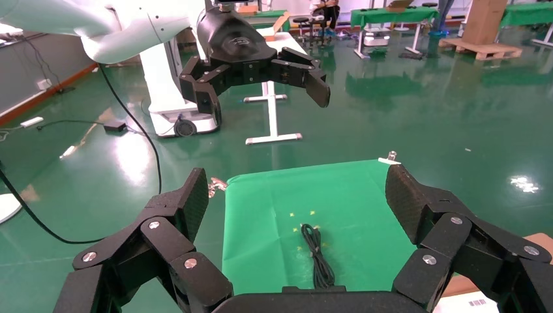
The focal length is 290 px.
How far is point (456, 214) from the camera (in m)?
0.103
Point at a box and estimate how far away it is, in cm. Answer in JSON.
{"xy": [473, 34], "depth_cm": 281.3}
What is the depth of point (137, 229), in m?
0.100
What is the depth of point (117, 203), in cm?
118.1
